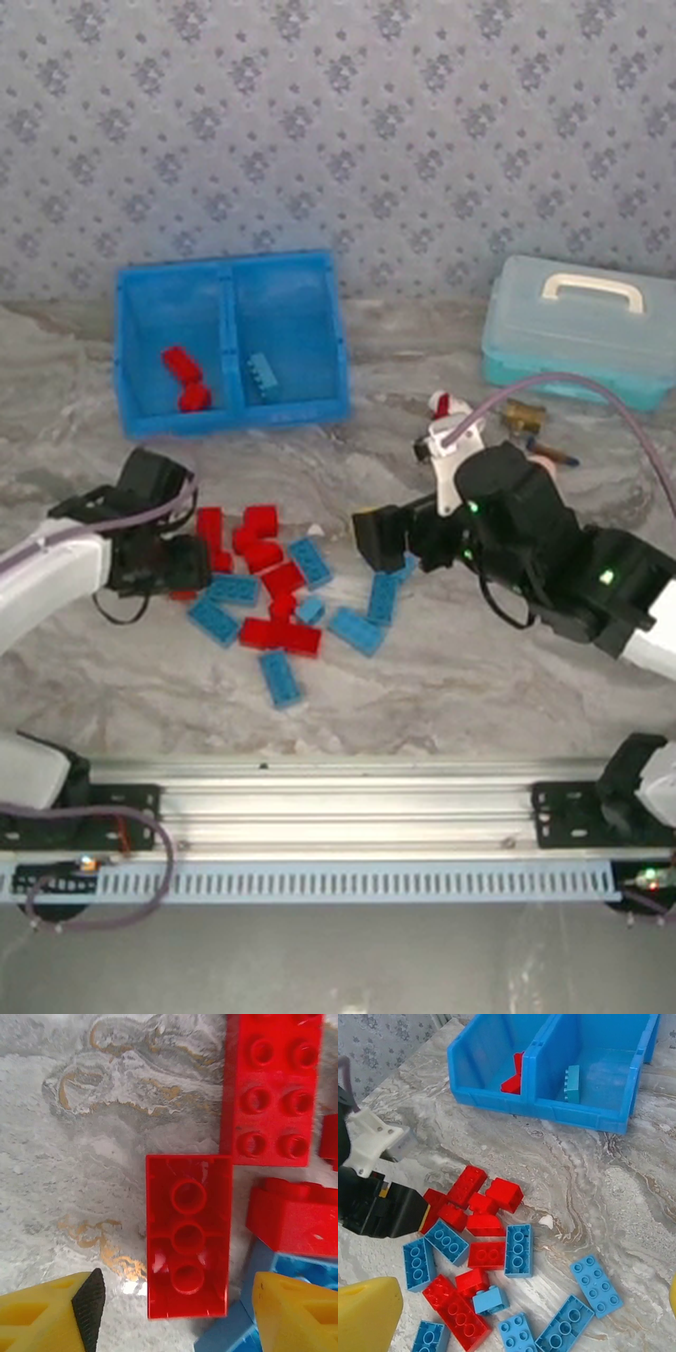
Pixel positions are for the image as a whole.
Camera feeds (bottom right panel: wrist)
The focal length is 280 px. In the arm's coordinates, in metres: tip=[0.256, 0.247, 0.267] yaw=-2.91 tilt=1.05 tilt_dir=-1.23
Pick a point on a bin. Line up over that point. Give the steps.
Bin: pixel (517, 1095)
Going straight down, the gripper lands at: (581, 1343)
Gap right in the image: about -0.058 m
Gap up in the image: about 0.338 m
Image right, in the arm's axes = (cos(yaw), sin(yaw)) = (cos(-2.91), sin(-2.91)) = (-0.973, -0.230)
Image up, in the arm's axes = (-sin(yaw), cos(yaw)) = (0.230, -0.973)
Move = gap right * image right + gap up * image up = -0.058 * (-0.973, -0.230) + 0.338 * (0.230, -0.973) = (0.134, -0.316) m
Goal = tip + move = (0.256, 0.247) + (0.134, -0.316) = (0.390, -0.069) m
Length of the move = sqrt(0.134^2 + (-0.316)^2) = 0.343 m
Lined up before the move (within 0.02 m)? 0.343 >= 0.02, so no
